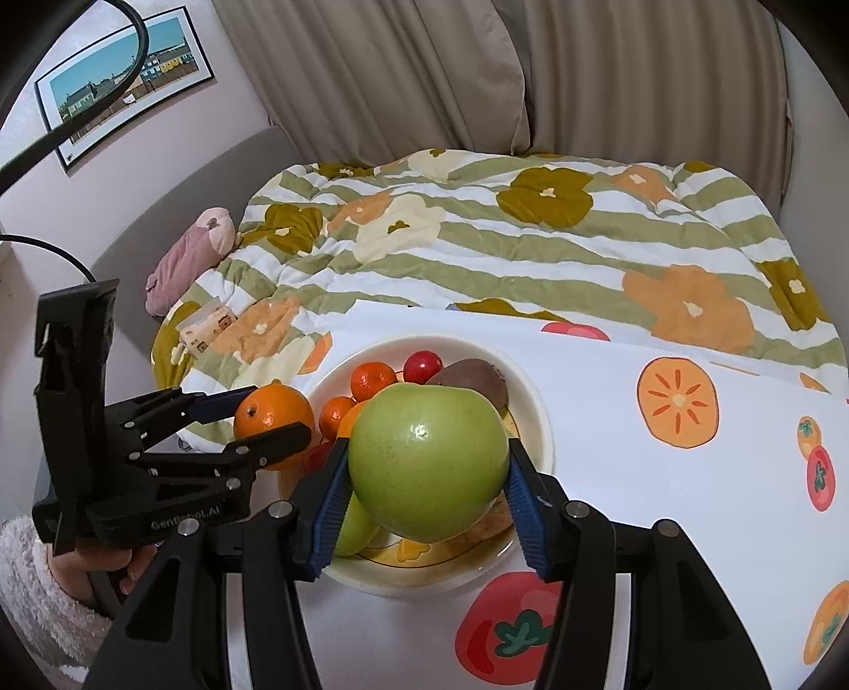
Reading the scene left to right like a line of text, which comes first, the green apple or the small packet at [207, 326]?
the small packet

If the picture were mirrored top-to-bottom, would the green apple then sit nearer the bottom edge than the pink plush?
no

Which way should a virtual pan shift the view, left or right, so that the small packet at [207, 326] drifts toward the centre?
left

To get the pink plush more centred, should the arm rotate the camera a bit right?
no

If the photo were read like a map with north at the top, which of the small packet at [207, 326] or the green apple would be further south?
the green apple

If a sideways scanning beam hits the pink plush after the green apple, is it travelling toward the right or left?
left

